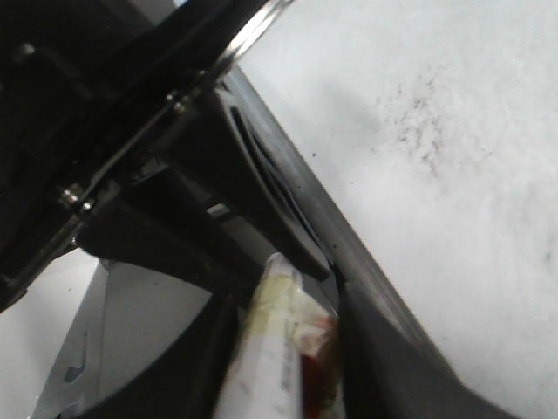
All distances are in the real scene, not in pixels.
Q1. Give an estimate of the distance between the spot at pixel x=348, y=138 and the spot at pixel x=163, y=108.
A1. 5.7 inches

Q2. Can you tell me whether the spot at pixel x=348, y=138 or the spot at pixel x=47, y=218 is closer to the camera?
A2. the spot at pixel x=47, y=218

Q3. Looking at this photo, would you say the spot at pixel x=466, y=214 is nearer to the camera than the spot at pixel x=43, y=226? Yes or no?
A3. no

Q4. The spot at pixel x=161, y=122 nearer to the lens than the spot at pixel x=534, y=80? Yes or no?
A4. yes

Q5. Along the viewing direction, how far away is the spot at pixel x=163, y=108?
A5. 4.7 inches

